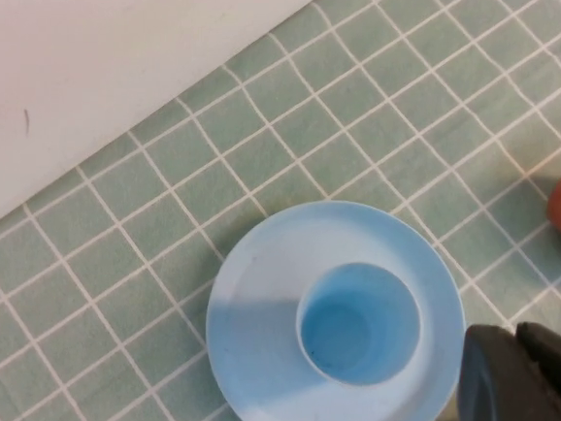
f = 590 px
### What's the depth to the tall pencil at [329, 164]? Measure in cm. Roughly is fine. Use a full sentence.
I'd need a view that shows the tall pencil, and this one doesn't.

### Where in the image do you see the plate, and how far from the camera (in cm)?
[250, 319], 47 cm

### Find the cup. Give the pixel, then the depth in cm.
[357, 325], 47 cm

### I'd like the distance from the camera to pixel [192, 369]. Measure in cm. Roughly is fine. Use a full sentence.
From where the picture was taken, pixel [192, 369] is about 47 cm away.

